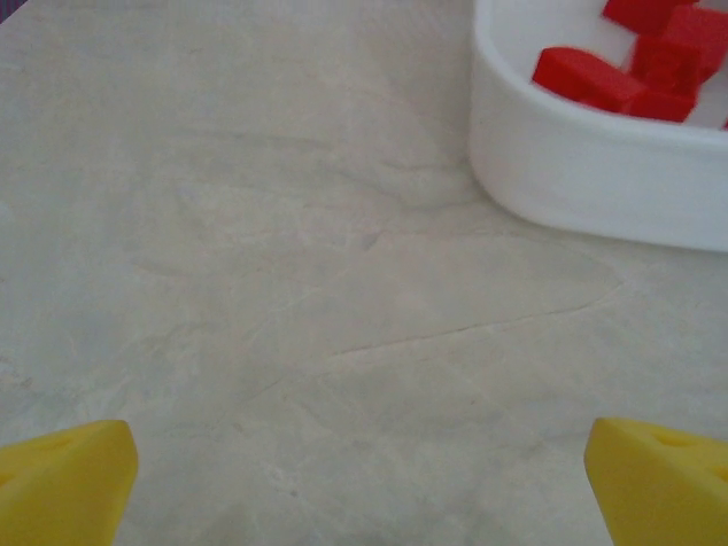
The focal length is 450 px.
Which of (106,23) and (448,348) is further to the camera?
(106,23)

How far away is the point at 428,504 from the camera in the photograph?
0.441ft

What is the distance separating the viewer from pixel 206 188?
0.673 feet

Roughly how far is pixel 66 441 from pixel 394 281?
0.401 ft

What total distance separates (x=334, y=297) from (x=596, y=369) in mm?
98

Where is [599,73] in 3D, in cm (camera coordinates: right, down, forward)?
(10.5, -8.9, 20.0)

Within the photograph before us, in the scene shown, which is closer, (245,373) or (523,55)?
(245,373)

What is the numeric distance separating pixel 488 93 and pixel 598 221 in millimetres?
67

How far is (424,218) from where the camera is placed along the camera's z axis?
0.647 feet

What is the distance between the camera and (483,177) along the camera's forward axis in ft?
0.63

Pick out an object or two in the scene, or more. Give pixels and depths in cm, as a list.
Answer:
- white bin (593, 193): 16.4 cm

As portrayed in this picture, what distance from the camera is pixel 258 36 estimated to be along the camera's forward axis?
0.915 feet

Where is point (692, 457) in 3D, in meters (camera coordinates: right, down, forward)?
(0.053, 0.030, 0.072)

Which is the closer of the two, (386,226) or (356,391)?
(356,391)

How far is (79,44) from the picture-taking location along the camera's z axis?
0.892ft

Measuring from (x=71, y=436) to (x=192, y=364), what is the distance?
0.255 ft

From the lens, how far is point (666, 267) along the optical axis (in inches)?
7.28

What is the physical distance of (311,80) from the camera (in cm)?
25.3
